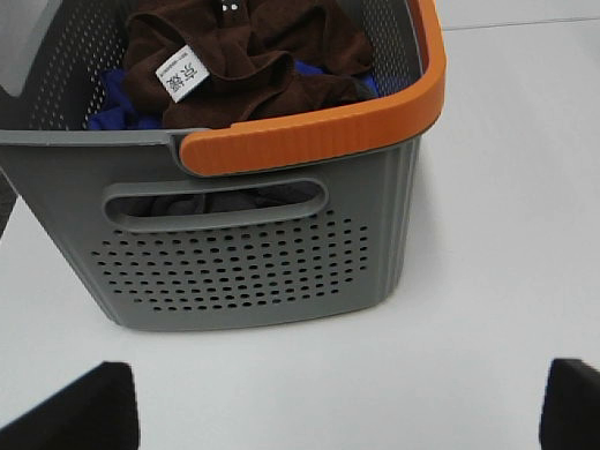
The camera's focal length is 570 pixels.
In this camera frame, the fingers aim at the dark brown towel at pixel 250,59 once they move up.
The separation between the fingertips and the blue cloth at pixel 118,100 measures 17.2 inches.
With the gripper as reference, the dark brown towel at pixel 250,59 sits to the left.
Depth-wise, along the approach, the dark brown towel at pixel 250,59 lies in front of the fingers by 14.0 inches.
